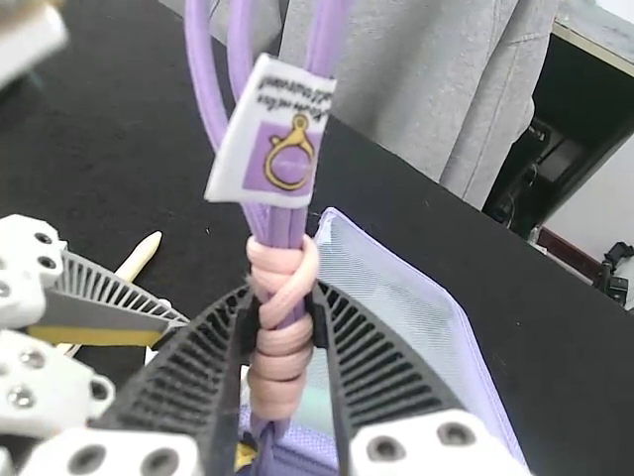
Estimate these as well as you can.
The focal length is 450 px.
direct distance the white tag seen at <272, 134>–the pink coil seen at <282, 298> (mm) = 46
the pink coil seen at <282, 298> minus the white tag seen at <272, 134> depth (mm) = 26
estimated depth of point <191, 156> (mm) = 364
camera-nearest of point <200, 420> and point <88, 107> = point <200, 420>
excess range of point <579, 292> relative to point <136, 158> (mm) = 71
